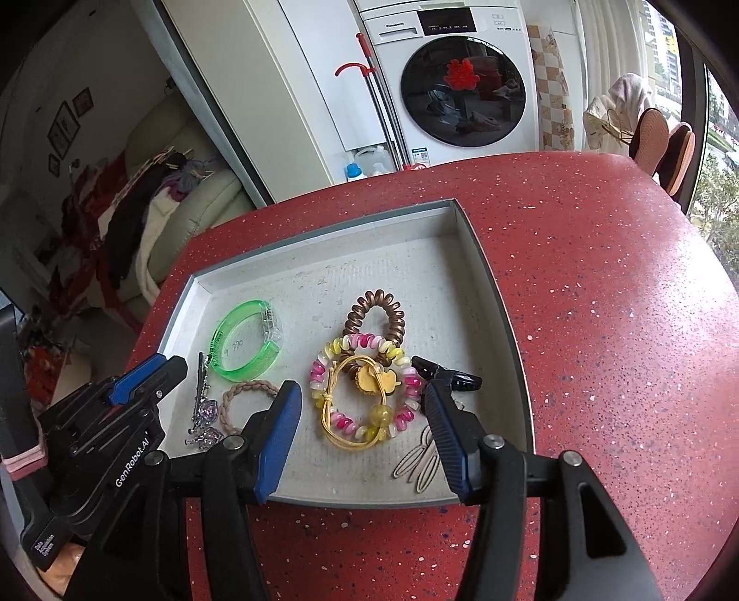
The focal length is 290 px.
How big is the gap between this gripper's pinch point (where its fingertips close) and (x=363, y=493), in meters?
0.07

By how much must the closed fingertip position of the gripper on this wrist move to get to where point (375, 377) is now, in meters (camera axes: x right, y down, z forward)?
(0.007, -0.001, 0.030)

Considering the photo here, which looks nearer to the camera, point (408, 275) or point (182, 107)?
point (408, 275)

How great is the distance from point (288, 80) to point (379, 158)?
57.2 centimetres

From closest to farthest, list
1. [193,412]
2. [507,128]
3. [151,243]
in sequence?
[193,412] → [151,243] → [507,128]

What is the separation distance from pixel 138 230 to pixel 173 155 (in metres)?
0.37

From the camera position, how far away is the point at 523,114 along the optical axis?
78.5 cm

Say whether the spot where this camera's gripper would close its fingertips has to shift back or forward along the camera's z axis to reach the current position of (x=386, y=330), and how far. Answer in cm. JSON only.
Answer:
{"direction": "forward", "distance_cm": 6.8}

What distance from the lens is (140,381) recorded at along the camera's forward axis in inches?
5.95

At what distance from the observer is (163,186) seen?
2.735 ft

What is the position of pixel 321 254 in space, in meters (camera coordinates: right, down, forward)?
(-0.038, -0.057, 0.260)

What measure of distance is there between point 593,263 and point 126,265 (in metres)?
1.30

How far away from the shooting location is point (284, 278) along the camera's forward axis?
0.27 m

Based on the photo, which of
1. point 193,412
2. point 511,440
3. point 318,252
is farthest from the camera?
point 318,252

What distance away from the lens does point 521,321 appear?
0.560ft

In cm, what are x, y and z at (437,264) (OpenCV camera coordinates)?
(6.0, -4.1, 22.0)

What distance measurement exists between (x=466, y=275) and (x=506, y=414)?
11.0 centimetres

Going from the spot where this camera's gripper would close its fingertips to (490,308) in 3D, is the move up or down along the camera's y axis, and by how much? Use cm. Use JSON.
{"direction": "up", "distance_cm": 4.1}

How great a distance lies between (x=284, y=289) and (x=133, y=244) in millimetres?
1011

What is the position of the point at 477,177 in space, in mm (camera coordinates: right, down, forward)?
(134, -159, 280)

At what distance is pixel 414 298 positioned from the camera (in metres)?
0.21

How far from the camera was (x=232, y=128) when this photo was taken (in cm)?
75.8

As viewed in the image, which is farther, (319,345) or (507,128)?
(507,128)

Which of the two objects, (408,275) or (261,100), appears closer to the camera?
(408,275)

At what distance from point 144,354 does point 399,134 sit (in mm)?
1031

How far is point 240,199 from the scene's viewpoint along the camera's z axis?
3.334 feet

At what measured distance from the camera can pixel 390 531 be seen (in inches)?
4.84
